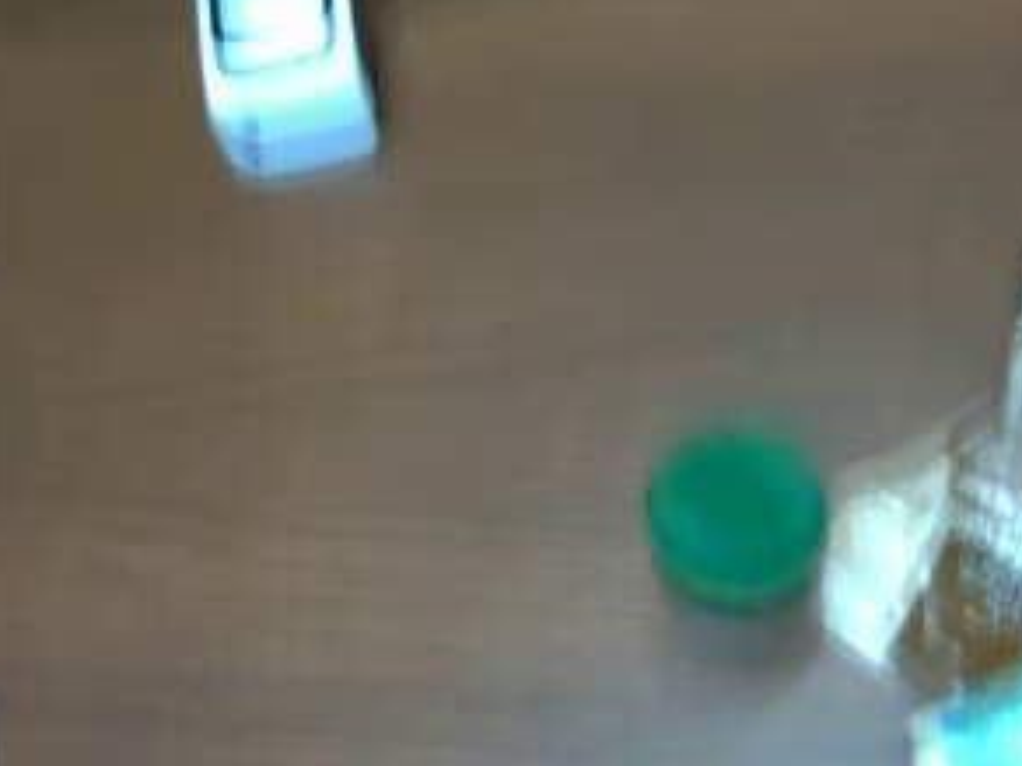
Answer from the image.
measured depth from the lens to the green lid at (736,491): 40.9 centimetres
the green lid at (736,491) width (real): 6.1 centimetres
